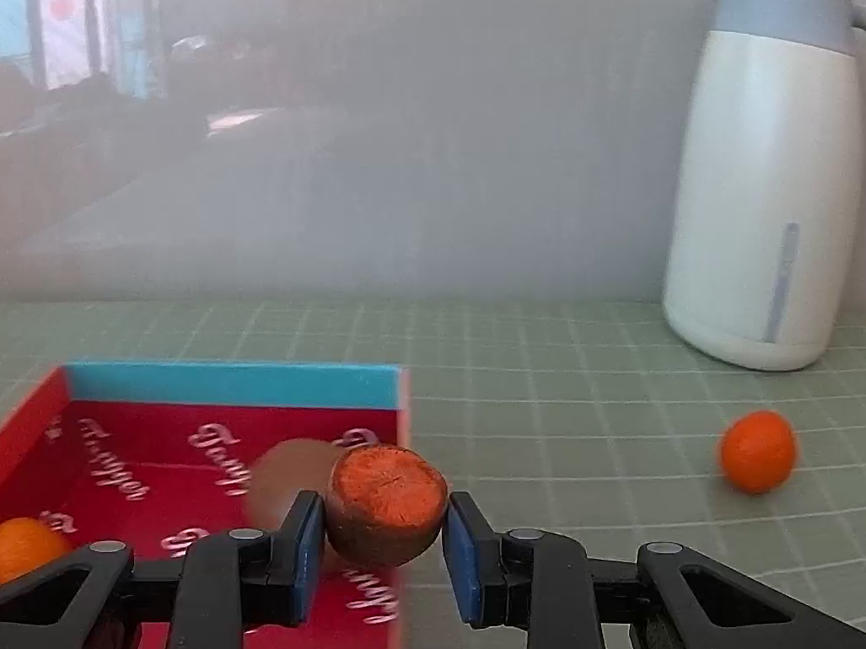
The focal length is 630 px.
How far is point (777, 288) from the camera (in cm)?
32.4
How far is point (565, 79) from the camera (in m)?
0.41
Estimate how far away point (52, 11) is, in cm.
41.5
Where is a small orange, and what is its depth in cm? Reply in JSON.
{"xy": [17, 549], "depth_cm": 19.3}
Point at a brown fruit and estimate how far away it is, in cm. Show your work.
Position in the image: (289, 474)
Edges: (245, 511), (332, 441)
Apparent size = sqrt((332 - 245)^2 + (511 - 441)^2) = 112 px
Real size: about 4.3 cm
Distance = focal length * real size / apparent size = 630 * 4.3 / 112 = 24.2 cm
